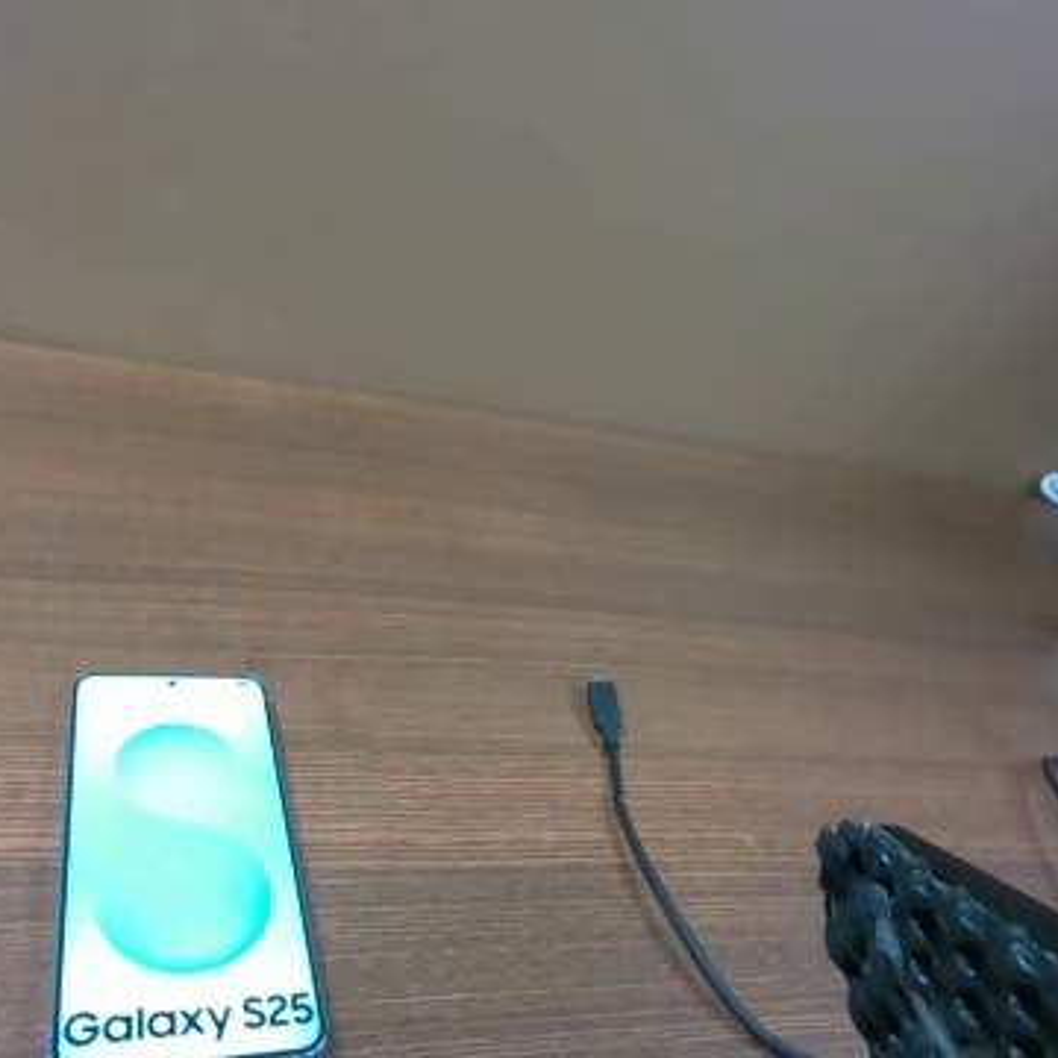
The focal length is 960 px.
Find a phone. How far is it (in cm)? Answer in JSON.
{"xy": [186, 941], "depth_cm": 26.2}
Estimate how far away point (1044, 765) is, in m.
0.461
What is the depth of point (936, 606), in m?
0.583
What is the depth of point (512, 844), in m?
0.333
